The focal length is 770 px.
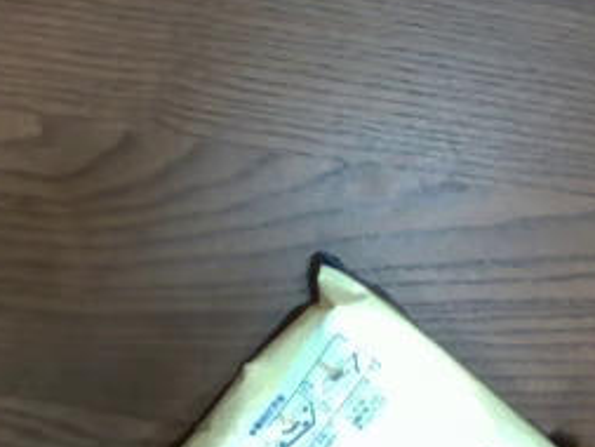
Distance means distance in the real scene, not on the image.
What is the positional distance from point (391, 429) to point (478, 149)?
129mm

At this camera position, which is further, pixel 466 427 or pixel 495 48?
pixel 495 48

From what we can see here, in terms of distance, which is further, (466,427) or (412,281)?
(412,281)

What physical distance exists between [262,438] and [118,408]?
0.218 feet

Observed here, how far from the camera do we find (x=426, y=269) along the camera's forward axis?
1.129 ft

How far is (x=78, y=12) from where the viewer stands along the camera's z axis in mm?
330

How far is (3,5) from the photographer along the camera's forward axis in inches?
12.89

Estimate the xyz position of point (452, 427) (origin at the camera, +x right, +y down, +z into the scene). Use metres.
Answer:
(0.064, 0.084, 0.313)

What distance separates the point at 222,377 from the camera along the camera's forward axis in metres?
0.34

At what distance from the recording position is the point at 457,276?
13.59 inches

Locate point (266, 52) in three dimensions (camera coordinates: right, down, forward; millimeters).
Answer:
(-14, -73, 338)

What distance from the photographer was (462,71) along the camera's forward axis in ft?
1.13

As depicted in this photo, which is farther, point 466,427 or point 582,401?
point 582,401

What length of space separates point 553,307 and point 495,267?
0.109 ft

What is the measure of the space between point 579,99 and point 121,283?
0.721 ft

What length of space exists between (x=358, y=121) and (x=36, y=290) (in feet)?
0.52

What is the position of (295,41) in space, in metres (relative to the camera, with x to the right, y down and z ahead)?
(-0.001, -0.079, 0.339)

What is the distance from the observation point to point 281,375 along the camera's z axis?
12.73 inches

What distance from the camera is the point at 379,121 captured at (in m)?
0.34

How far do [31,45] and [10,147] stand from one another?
4.4 cm

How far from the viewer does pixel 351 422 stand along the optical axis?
0.32m
